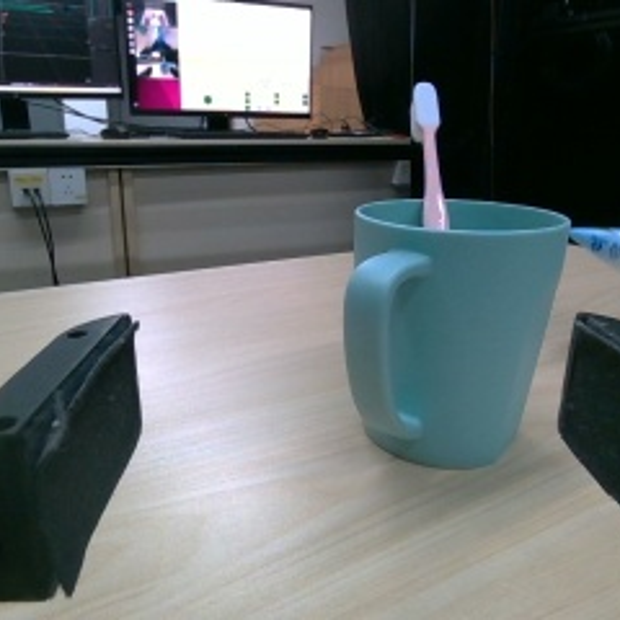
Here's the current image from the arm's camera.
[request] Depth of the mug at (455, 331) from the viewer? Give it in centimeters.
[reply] Roughly 20 cm from the viewpoint.
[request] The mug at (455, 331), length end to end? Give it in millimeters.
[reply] I'd guess 124 mm.
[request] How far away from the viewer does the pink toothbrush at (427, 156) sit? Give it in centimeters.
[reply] 27 cm from the camera.
